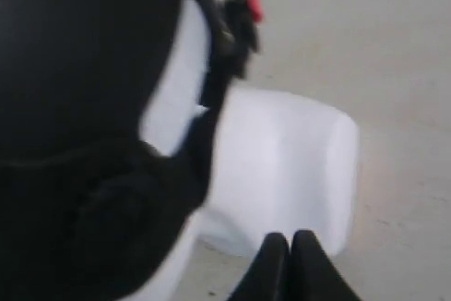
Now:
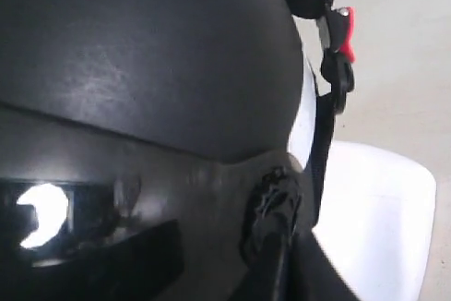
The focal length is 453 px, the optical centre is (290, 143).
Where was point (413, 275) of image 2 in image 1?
[339, 221]
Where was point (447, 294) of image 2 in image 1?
[372, 235]
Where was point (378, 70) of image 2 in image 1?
[300, 23]
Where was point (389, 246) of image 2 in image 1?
[315, 195]
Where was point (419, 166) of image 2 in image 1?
[340, 115]
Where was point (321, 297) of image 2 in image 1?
on the gripper
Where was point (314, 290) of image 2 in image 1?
on the gripper
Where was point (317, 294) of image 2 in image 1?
on the gripper
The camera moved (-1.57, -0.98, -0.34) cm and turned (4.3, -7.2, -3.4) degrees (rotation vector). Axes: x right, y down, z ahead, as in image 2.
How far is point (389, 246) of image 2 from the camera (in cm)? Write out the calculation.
In image 1: (315, 195)
Lens distortion: small
Without the rotation = (315, 195) rotated by (-4.3, 7.2, 3.4) degrees = (369, 234)
Shift in x = 369 - 389 = -20 px
Pixels from centre = 369 - 290 = 79 px
Depth = (focal length * move right - pixels from centre * move ahead) / shift = (453 * (-1.57) - 79 * (-0.34)) / (-20) = (-711.21 - (-26.86)) / (-20) = -684.35 / (-20) = 34.2 cm
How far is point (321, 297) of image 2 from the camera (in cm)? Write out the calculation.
In image 1: it moves with the camera, so can't triangulate
Depth by eye ~ 8.3 cm
